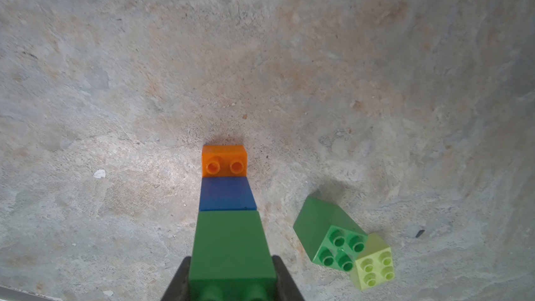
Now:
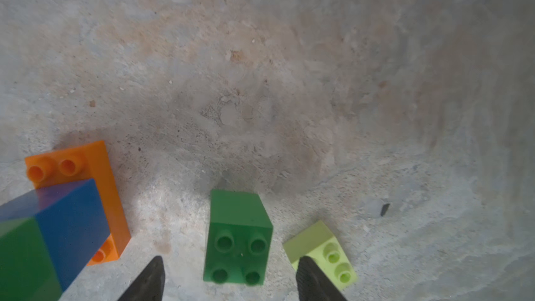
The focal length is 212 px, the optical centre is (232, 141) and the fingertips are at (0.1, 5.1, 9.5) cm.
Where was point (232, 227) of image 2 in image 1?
[345, 232]
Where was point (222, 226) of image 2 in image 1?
[338, 230]
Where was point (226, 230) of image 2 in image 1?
[341, 233]
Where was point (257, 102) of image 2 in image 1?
[360, 141]
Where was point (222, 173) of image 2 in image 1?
[319, 185]
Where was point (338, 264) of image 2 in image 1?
[387, 266]
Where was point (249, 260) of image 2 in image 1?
[350, 255]
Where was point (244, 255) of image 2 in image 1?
[348, 252]
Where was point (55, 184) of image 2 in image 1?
[220, 176]
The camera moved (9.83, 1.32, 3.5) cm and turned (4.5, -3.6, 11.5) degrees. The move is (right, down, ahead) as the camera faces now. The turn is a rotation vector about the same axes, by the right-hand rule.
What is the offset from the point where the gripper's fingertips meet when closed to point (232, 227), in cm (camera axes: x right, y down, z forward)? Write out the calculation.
In image 1: (345, 232)
Lens distortion: small
With the camera's turn undone = (345, 232) rotated by (-4.5, 3.6, -11.5) degrees = (386, 228)
Disparity in x = 386 - 232 = 154 px
Pixels from centre = 386 - 232 = 154 px
Depth = (focal length * move right - pixels from centre * move ahead) / disparity = (212 * 9.83 - 154 * 3.5) / 154 = (2083.96 - 539) / 154 = 1544.96 / 154 = 10.0 cm
Right of the camera: about 0.0 cm
Down from the camera: about 3.8 cm
From the fingertips = (right, down, depth) - fingertips = (0.0, 3.8, 10.0) - (0.1, 5.1, 9.5) = (-0.1, -1.3, 0.5) cm
If I closed now, would that point be between the fingertips? maybe
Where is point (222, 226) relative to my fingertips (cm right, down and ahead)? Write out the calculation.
In image 1: (338, 230)
Lens distortion: small
With the camera's turn undone = (338, 230) rotated by (-4.5, 3.6, -11.5) degrees = (378, 228)
Disparity in x = 378 - 222 = 156 px
Pixels from centre = 378 - 232 = 146 px
Depth = (focal length * move right - pixels from centre * move ahead) / disparity = (212 * 9.83 - 146 * 3.5) / 156 = (2083.96 - 511) / 156 = 1572.96 / 156 = 10.1 cm
Right of the camera: about -0.4 cm
Down from the camera: about 3.7 cm
From the fingertips = (right, down, depth) - fingertips = (-0.4, 3.7, 10.1) - (0.1, 5.1, 9.5) = (-0.5, -1.4, 0.6) cm
If I closed now, would that point be between the fingertips? maybe
